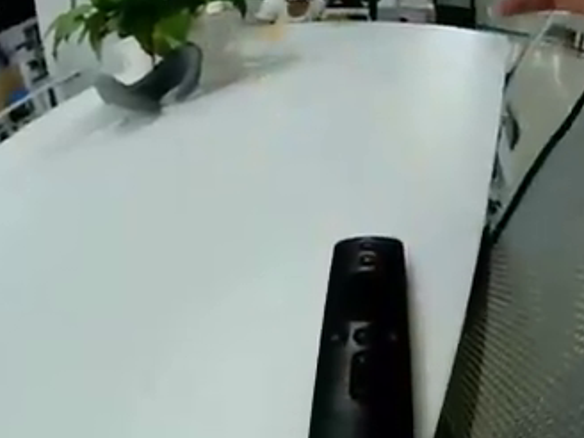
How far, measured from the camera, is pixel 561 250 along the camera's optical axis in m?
0.144

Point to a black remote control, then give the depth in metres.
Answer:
[356,403], 0.110 metres

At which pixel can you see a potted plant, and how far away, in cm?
(155, 2), 49.3 cm

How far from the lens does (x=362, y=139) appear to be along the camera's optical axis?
1.093ft

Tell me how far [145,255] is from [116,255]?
0.027 meters

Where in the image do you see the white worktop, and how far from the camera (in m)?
(129, 296), 0.210 m

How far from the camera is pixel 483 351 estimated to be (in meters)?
0.144

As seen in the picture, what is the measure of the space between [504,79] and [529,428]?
1.883 feet

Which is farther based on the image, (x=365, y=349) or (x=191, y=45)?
(x=191, y=45)

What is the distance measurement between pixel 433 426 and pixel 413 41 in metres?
0.888

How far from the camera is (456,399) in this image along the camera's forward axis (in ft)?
0.423

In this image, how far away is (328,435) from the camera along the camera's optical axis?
4.16 inches

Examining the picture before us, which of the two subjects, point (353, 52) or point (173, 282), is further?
point (353, 52)

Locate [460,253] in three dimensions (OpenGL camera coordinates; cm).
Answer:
(9.3, -1.8, -19.4)

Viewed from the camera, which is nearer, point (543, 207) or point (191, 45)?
point (543, 207)

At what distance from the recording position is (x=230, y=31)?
0.572 metres

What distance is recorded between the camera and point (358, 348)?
12.8 centimetres

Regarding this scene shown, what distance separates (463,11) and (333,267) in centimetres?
598.2

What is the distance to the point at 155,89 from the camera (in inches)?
21.77

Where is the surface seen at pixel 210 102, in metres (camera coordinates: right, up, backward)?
(-0.118, 0.166, -0.509)
